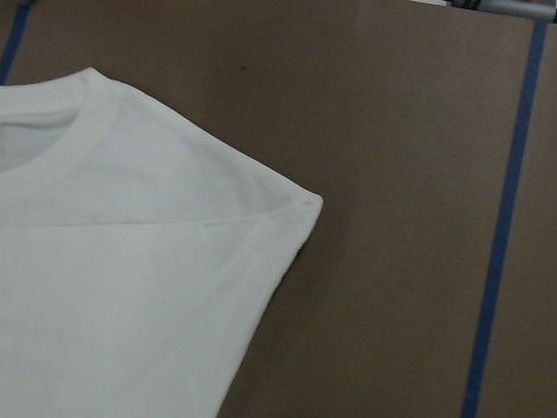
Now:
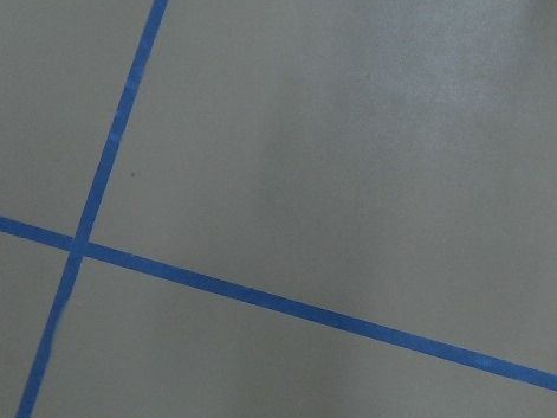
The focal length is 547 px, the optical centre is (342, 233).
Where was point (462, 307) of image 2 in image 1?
out of view
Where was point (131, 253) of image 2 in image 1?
out of view
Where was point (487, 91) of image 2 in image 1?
out of view
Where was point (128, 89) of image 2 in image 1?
[471, 399]
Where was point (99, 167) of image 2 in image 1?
out of view
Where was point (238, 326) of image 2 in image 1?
out of view
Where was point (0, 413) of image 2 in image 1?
out of view
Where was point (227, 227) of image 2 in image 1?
out of view
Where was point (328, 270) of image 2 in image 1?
out of view
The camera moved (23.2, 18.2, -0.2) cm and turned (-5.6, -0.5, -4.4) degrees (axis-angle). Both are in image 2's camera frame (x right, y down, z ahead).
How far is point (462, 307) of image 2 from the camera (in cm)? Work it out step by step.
Match in image 1: out of view, so can't triangulate
Depth: about 35.9 cm
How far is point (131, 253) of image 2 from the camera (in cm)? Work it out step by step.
Match in image 1: out of view, so can't triangulate
Depth: about 36.9 cm
